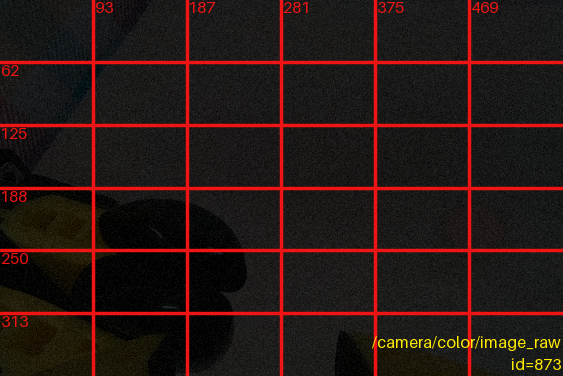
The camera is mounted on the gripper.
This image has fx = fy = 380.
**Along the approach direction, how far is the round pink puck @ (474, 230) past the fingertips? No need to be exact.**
Roughly 0.25 m.

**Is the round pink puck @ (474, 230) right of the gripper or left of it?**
Right.

